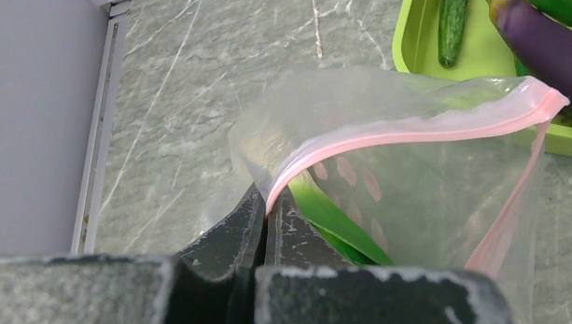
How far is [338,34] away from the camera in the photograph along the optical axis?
477mm

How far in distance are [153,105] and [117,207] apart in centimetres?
13.6

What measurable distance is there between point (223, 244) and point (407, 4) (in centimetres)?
34.8

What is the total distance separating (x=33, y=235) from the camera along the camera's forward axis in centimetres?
45.2

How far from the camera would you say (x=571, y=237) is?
12.92 inches

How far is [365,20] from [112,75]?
36.3 centimetres

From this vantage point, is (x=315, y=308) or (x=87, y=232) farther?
(x=87, y=232)

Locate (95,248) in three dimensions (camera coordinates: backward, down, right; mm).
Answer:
(-450, 95, -210)

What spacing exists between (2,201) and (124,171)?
0.406 feet

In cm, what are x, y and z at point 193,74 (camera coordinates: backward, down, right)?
(-51.5, -11.3, -11.9)

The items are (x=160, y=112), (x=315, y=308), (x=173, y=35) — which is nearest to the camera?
(x=315, y=308)

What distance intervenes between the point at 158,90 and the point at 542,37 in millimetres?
425

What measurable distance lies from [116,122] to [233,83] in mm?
163

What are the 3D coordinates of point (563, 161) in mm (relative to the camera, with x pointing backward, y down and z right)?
(-353, -1, 246)

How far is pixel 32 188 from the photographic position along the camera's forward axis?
46.2cm

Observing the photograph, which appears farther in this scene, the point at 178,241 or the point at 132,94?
the point at 132,94

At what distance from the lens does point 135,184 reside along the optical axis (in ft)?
1.541

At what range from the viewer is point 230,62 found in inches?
19.89

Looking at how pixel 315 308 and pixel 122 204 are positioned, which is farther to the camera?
pixel 122 204

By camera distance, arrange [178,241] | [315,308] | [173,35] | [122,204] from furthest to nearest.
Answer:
[173,35] → [122,204] → [178,241] → [315,308]

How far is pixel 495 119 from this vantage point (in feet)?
0.380

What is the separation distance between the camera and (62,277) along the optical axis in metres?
0.034

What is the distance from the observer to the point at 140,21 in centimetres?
58.6
